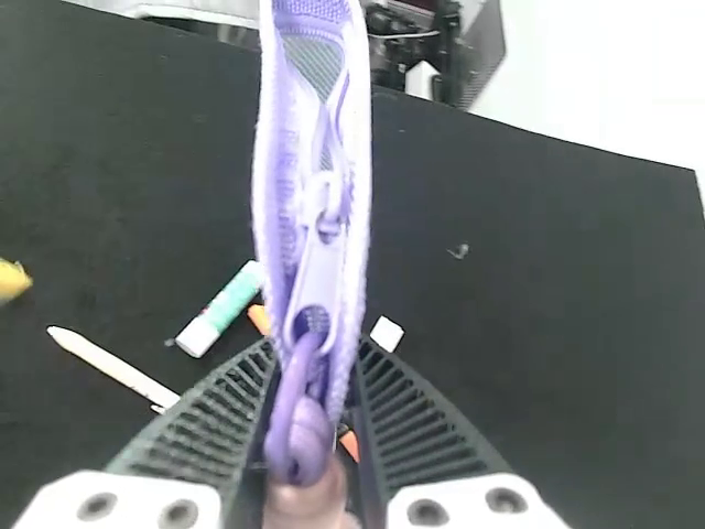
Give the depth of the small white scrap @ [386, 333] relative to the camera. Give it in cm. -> 39.7
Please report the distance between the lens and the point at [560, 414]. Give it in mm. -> 404
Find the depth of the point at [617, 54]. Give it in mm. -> 682
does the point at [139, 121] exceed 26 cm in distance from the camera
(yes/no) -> Yes.
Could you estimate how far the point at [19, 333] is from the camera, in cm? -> 33.2
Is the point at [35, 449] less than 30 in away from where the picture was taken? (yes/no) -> Yes.
